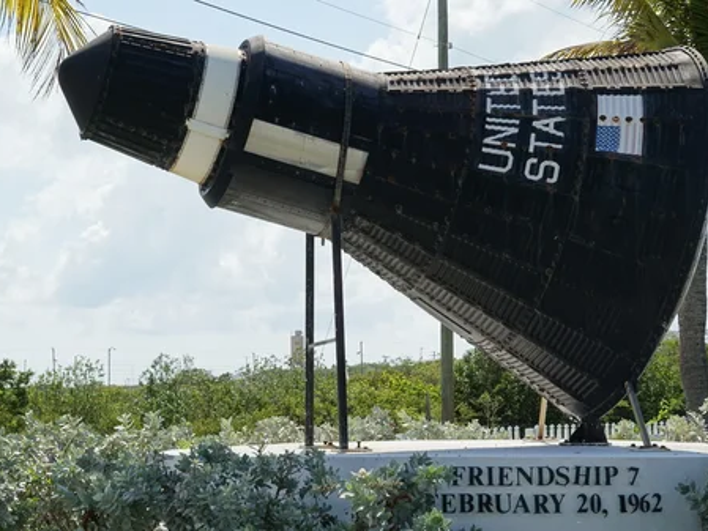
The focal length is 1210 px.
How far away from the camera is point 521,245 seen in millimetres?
6890

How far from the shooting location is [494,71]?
23.1 ft

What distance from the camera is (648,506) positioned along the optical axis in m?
6.61

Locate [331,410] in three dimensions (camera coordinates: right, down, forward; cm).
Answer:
(-33, 220, 1846)

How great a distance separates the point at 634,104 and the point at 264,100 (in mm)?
2183

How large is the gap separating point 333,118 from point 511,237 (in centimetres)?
121

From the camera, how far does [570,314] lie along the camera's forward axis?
706 cm

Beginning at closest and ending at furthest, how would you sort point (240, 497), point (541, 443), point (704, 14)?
1. point (240, 497)
2. point (541, 443)
3. point (704, 14)

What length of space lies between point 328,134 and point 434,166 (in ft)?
1.99

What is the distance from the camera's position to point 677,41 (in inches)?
616

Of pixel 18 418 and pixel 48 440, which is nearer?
pixel 48 440

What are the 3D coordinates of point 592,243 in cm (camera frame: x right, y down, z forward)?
(138, -13, 697)

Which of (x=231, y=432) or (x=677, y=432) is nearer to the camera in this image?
(x=231, y=432)

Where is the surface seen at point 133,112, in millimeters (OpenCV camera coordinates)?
(-1162, -806, 6444)

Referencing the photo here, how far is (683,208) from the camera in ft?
23.2

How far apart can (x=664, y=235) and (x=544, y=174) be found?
855 mm

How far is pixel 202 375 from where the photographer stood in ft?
66.9

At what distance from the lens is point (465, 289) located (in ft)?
23.0

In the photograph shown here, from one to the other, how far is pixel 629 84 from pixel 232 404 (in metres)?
13.2

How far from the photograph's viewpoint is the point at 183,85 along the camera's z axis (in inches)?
254

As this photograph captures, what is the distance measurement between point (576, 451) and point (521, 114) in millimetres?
1961

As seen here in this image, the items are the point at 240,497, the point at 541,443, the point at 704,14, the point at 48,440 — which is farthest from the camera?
the point at 704,14

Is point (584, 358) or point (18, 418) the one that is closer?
point (584, 358)
